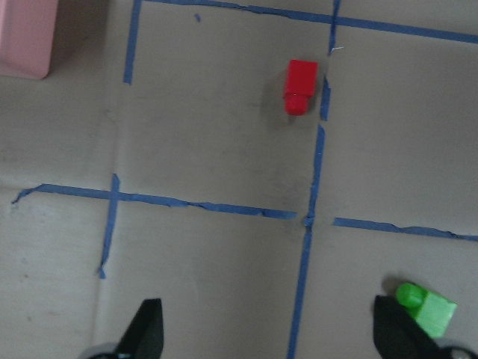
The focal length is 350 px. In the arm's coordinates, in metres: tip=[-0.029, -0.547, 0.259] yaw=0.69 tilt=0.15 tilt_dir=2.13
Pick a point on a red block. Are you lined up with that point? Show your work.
Red block: at (301, 71)
Going straight down, the gripper lands at: (247, 236)
Gap right in the image ≈ 0.062 m
Gap up in the image ≈ 0.186 m
Image right, in the arm's axes = (cos(yaw), sin(yaw)) = (cos(0.69), sin(0.69)) = (0.771, 0.637)
Image up, in the arm's axes = (-sin(yaw), cos(yaw)) = (-0.637, 0.771)
Move = gap right × image right + gap up × image up = 0.062 × (0.771, 0.637) + 0.186 × (-0.637, 0.771) = (-0.071, 0.183) m
Goal = tip + move = (-0.029, -0.547) + (-0.071, 0.183) = (-0.100, -0.364) m
Length of the move = √((-0.071)² + 0.183²) = 0.196 m
Lined up (within 0.02 m)? 0.196 ≥ 0.02, so no
